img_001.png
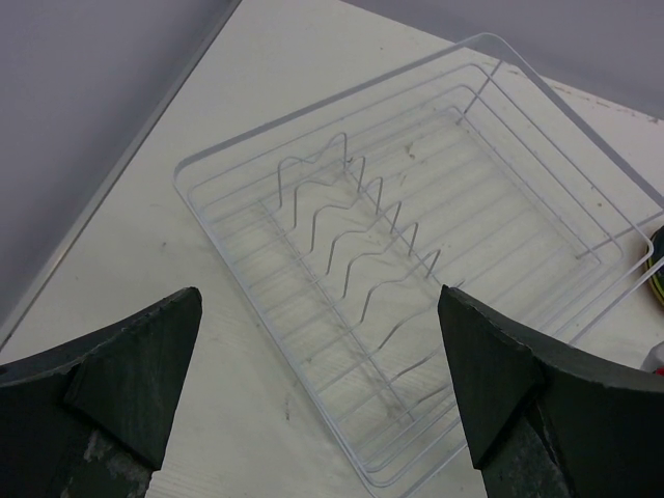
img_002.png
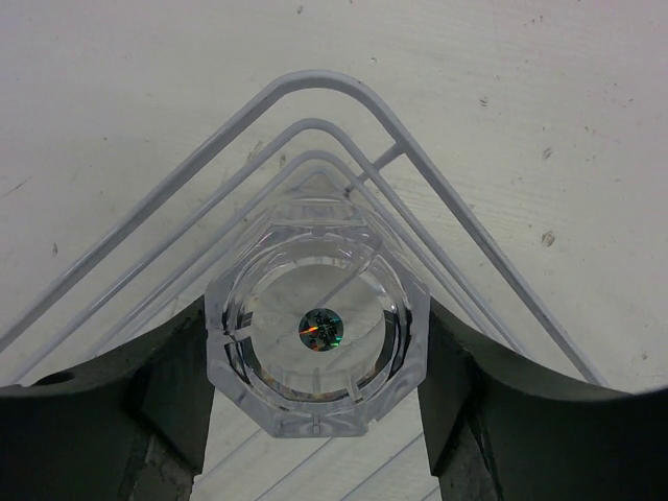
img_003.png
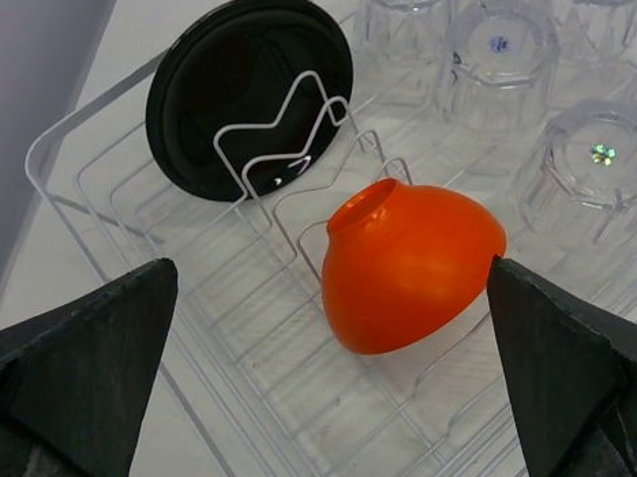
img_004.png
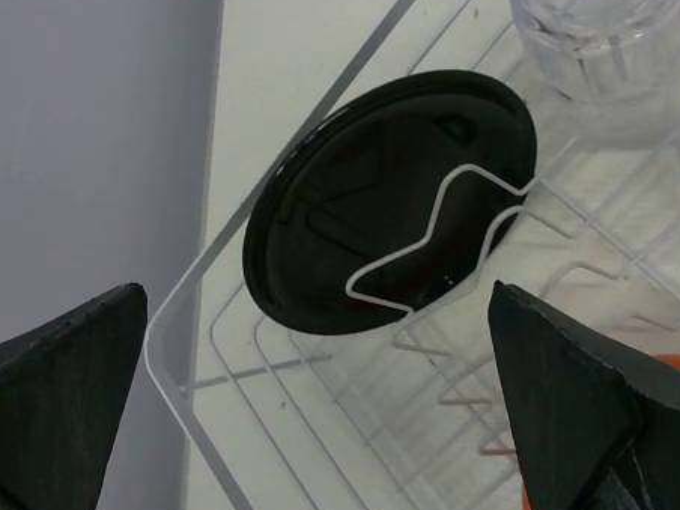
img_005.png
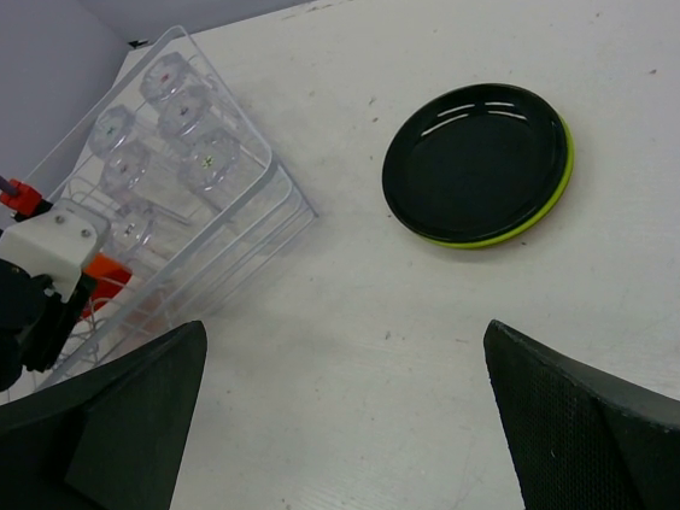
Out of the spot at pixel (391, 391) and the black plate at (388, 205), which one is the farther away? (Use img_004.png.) the spot at pixel (391, 391)
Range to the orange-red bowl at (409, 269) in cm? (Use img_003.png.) 26.0 centimeters
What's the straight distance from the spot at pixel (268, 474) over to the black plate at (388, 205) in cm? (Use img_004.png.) 22.8 centimeters
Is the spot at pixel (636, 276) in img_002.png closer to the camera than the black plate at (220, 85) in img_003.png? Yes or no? yes
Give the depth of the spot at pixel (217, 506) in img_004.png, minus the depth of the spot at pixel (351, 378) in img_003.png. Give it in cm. 6.5 centimeters
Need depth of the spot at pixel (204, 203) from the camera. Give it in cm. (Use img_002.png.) 21.5 centimeters
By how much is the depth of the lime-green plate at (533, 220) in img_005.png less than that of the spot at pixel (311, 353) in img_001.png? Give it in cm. 5.5 centimeters
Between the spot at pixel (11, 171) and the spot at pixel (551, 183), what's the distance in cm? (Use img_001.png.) 60.7 centimeters
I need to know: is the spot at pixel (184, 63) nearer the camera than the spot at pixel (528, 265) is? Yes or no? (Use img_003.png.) yes
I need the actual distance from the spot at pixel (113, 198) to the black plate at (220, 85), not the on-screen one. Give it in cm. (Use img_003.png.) 16.5 centimeters
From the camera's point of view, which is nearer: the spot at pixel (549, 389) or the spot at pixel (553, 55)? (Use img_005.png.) the spot at pixel (549, 389)
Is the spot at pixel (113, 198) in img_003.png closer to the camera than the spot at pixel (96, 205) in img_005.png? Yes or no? yes
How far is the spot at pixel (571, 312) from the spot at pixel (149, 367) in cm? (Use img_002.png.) 22.3 centimeters
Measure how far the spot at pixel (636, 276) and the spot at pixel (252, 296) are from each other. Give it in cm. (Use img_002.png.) 22.1 centimeters
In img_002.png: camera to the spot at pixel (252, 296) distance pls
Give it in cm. 11.0 centimeters
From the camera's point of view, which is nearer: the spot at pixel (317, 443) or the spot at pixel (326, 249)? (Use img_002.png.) the spot at pixel (326, 249)
